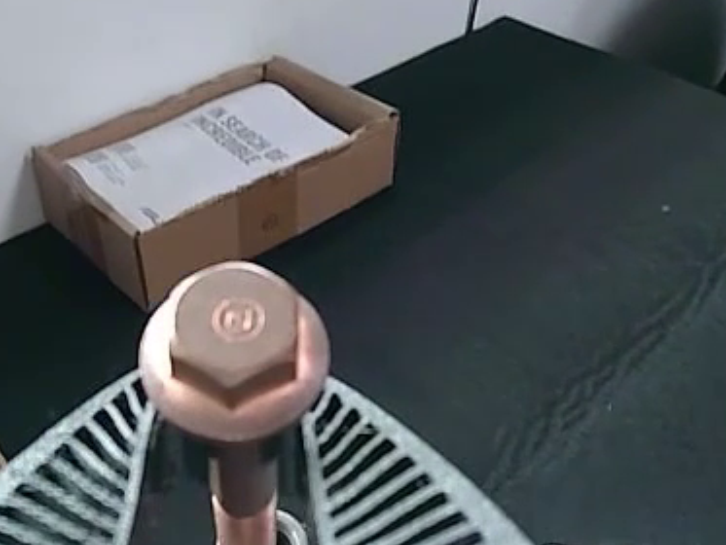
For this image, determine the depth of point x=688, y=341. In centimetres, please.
It's about 45.7 centimetres away.
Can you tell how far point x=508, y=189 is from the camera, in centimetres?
The camera is 55.0 centimetres from point x=508, y=189.
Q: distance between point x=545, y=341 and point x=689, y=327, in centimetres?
It's about 7.7 centimetres.
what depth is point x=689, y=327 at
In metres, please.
Maybe 0.463 metres.
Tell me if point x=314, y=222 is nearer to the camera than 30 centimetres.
no
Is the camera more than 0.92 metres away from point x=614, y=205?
no
